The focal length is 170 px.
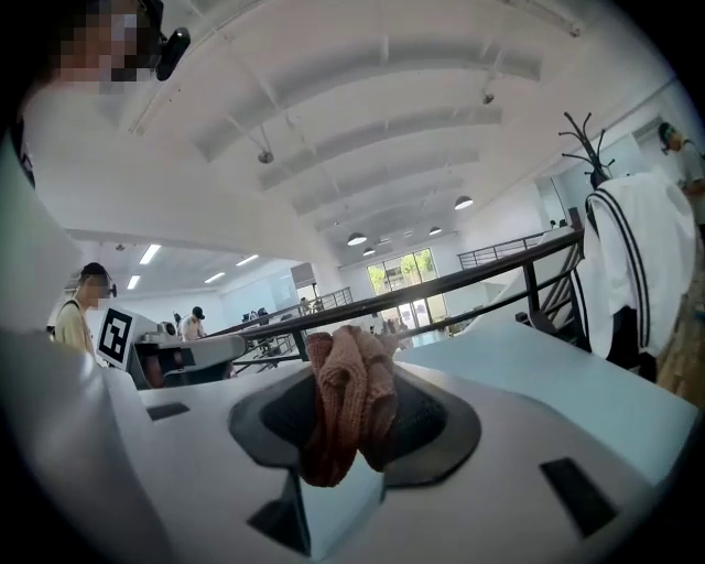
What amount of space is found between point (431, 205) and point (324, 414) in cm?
652.8

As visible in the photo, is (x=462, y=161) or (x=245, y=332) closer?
(x=245, y=332)

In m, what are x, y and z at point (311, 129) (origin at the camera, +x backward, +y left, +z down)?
(-2.149, 0.725, -2.510)

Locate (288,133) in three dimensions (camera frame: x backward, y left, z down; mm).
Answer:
(-2081, 1091, -2396)

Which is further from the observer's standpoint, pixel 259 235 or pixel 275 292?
pixel 275 292

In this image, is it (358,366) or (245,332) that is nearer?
(358,366)

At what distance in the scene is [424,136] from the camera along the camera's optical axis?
2.686 meters

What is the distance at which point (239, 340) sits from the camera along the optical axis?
0.561 feet

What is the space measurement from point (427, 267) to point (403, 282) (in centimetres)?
115.3

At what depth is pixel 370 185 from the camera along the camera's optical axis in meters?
3.991

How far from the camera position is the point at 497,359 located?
41.6 cm

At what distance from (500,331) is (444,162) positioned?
4.711 meters

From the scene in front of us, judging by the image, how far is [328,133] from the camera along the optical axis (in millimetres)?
2347

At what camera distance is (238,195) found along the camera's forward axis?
2.565 m

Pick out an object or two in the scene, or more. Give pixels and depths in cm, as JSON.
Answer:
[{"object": "ceiling lamps", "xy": [355, 237], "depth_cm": 409.9}]

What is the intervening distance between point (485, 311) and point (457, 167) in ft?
15.895

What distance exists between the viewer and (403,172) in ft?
12.333

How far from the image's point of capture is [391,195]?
15.102 ft
